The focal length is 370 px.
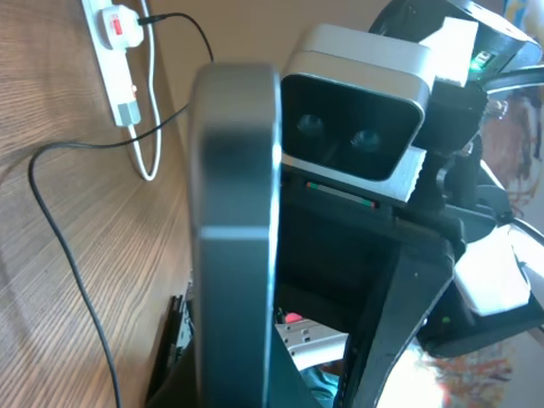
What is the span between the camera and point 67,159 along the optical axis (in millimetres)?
347

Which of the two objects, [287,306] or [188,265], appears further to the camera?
[188,265]

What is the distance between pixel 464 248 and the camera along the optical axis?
152 mm

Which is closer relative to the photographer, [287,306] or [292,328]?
[287,306]

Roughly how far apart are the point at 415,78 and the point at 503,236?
26.4 cm

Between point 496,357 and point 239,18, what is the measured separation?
3.793 metres

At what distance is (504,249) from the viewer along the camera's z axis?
1.094 feet

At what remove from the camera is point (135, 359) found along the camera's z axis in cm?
44.0

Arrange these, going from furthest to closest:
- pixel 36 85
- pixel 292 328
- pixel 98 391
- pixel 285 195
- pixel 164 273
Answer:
1. pixel 164 273
2. pixel 292 328
3. pixel 98 391
4. pixel 36 85
5. pixel 285 195

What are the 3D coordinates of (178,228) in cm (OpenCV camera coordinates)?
(-20.0, 5.2, 76.9)

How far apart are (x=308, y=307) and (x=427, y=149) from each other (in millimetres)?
91

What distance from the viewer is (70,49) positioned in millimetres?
384

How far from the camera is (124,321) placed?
426mm

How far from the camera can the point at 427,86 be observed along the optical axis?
101mm

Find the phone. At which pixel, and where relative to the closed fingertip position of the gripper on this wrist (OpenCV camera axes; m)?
(238, 204), offset (0.005, -0.034, -0.046)

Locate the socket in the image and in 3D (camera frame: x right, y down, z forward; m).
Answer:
(117, 57), at (-0.204, -0.193, 0.465)

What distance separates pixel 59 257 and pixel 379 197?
0.282 metres

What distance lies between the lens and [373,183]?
154 mm

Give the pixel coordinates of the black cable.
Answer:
(73, 260)

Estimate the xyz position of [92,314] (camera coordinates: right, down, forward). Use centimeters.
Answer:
(-17.5, 10.8, 34.1)
